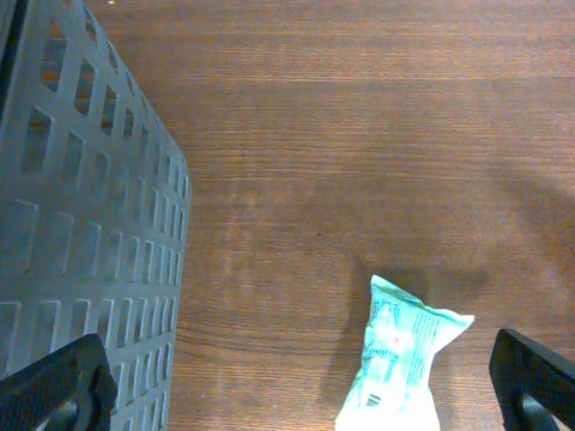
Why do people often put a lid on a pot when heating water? A lid keeps the heat in, so the water boils sooner.
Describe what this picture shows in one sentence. A grey plastic basket with a lattice side stands on a brown wooden surface near a small pale teal item, with two dark gripper tips at the lower edges.
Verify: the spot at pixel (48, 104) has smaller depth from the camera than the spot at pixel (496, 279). Yes
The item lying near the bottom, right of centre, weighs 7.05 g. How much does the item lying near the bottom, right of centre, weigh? It weighs 7.05 g.
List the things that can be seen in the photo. A grey lattice basket, a pale teal packet-like item, a wooden surface and two dark gripper tips are in view.
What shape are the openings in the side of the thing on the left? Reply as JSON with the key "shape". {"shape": "rectangular"}
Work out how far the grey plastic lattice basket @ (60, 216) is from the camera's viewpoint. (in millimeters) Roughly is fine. Roughly 165 millimeters from the viewpoint.
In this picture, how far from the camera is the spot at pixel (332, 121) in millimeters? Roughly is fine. Looks like 389 millimeters.
